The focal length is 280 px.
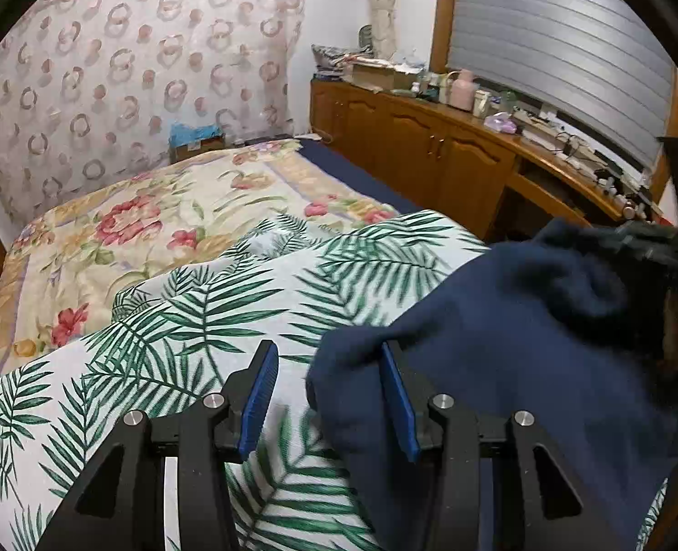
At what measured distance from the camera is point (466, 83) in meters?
1.149

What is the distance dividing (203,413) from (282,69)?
200.1cm

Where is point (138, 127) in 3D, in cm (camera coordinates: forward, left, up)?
(118.8, 117.4, 88.9)

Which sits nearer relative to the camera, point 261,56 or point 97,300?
point 97,300

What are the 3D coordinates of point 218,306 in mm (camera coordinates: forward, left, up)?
(188, 86, -22)

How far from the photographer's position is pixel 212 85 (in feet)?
4.289

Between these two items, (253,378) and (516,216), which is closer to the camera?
(253,378)

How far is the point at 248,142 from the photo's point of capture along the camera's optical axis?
1.649m

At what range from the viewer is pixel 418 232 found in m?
0.275

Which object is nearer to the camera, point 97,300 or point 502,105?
point 97,300

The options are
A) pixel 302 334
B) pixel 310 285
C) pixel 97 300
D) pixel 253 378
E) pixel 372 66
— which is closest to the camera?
pixel 253 378

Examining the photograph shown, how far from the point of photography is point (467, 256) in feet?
0.852

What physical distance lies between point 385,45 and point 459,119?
0.904 m

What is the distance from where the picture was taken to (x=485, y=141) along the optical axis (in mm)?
1000

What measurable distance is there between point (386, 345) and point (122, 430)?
0.103 metres

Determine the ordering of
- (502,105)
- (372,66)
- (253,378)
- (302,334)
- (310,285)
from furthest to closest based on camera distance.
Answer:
(372,66), (502,105), (310,285), (302,334), (253,378)

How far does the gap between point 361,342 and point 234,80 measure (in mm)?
1875

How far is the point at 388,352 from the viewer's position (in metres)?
0.108

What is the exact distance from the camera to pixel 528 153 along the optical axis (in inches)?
34.44

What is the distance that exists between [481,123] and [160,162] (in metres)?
1.828

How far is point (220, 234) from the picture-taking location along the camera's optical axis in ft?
2.206

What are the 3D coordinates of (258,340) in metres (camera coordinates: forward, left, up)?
(0.174, 0.051, -0.042)

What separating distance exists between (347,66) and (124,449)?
1896 mm
